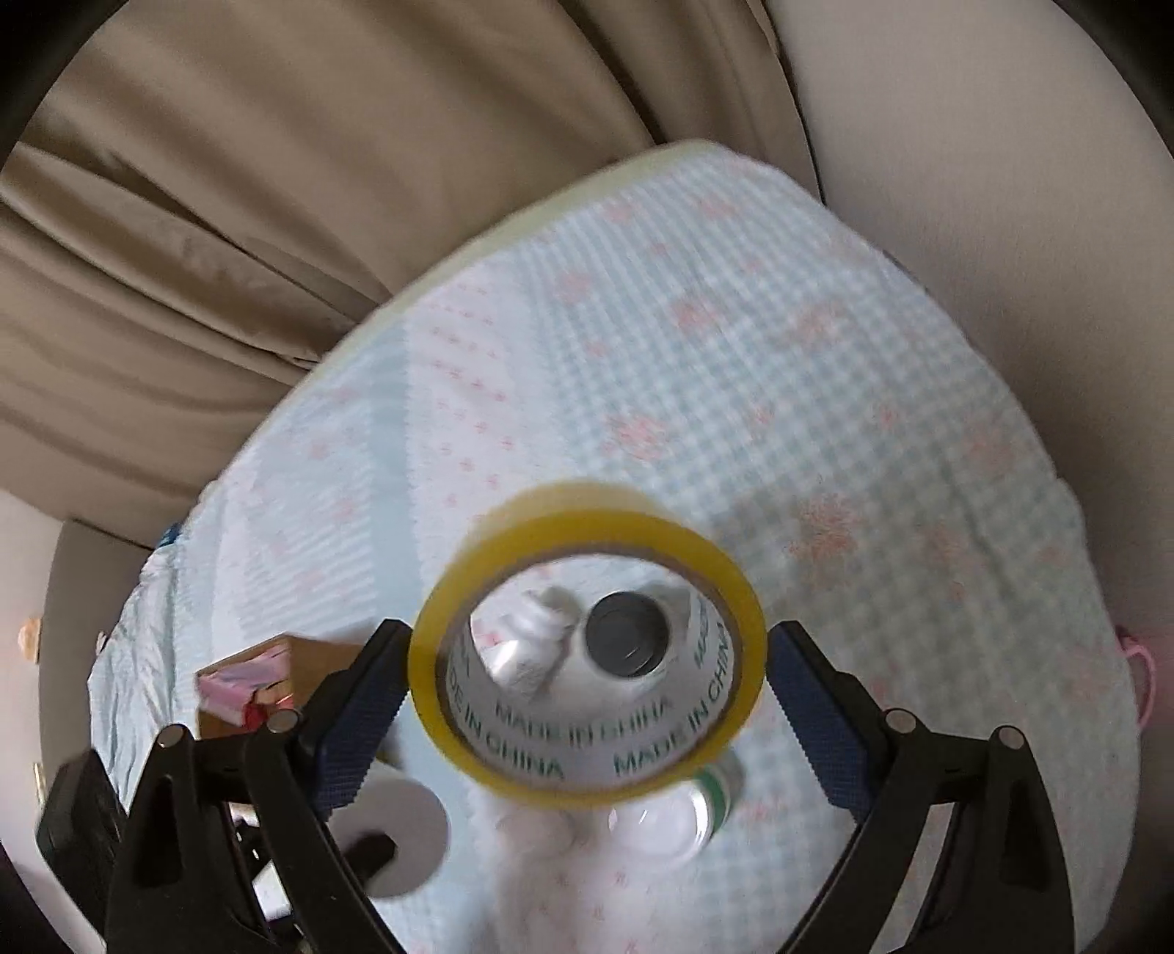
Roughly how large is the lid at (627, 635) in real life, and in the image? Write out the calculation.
Physical size: about 4.8 cm
Opposite edges: (627, 591), (627, 677)
Apparent size = 677 - 591 = 86 px
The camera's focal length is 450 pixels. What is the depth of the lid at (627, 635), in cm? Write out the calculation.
Depth = focal length * physical size / apparent size = 450 * 4.8 / 86 = 25.1 cm
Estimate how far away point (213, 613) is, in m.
0.559
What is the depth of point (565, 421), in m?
0.343
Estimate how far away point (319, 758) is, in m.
0.061
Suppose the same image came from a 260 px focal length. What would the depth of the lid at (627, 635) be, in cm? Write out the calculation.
Depth = focal length * physical size / apparent size = 260 * 4.8 / 86 = 14.5 cm
